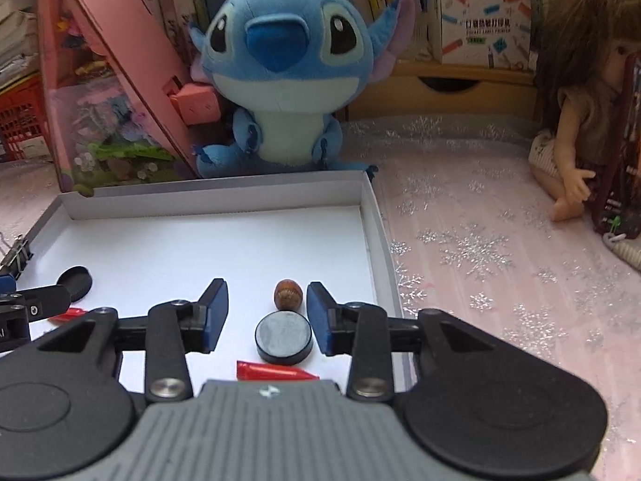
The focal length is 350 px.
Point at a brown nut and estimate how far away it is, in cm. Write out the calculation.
Position in the image: (288, 293)
Endpoints: (287, 310), (289, 279)
Size in the image = sqrt((289 - 287)**2 + (310 - 279)**2) = 31 px
True size ~ 2.0 cm
Depth = focal length * true size / size in the image = 350 * 2.0 / 31 = 22.6 cm
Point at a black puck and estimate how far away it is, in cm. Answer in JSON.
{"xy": [284, 336], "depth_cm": 19.1}
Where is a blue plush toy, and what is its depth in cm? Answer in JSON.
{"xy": [284, 60], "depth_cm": 24.4}
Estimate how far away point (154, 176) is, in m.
0.34
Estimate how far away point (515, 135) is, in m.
0.32
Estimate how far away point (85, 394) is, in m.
0.05
